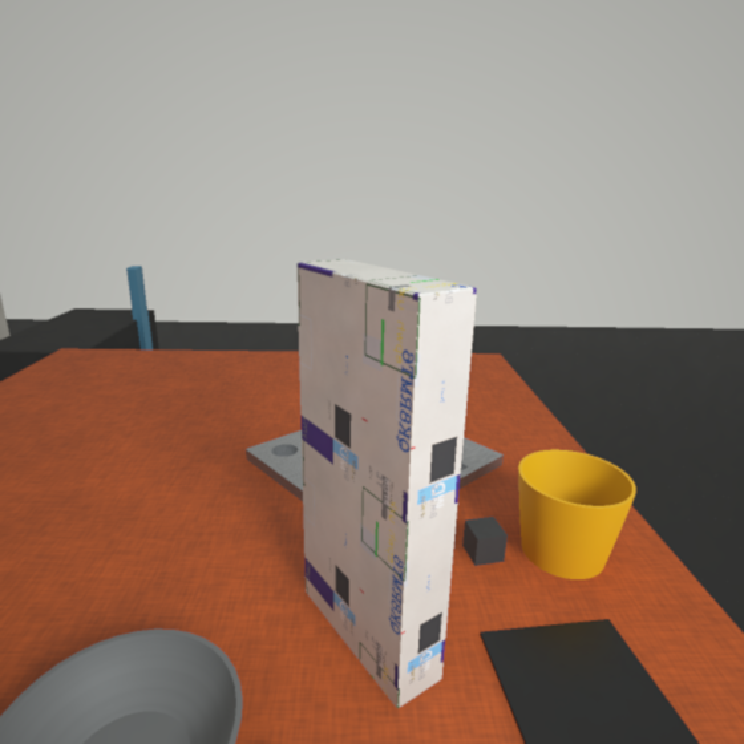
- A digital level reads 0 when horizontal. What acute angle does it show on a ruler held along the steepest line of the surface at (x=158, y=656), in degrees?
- 59 deg
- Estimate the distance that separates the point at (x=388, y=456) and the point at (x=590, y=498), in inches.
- 10.4 in
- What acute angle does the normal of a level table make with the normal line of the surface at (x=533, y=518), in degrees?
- 82 deg
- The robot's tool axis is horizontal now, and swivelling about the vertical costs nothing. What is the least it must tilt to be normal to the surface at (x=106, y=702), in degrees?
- 50 deg
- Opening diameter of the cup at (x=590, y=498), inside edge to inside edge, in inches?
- 3.2 in
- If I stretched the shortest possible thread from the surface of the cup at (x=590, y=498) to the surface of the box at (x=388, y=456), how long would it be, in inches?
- 4.8 in
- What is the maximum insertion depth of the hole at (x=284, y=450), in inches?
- 0.4 in
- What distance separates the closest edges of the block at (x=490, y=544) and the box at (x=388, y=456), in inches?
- 3.6 in
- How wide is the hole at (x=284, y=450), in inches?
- 1.1 in
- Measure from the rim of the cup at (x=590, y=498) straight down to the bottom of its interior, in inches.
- 2.7 in
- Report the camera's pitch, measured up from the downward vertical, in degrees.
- 70 deg
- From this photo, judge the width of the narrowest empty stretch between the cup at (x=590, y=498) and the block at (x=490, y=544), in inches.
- 0.7 in
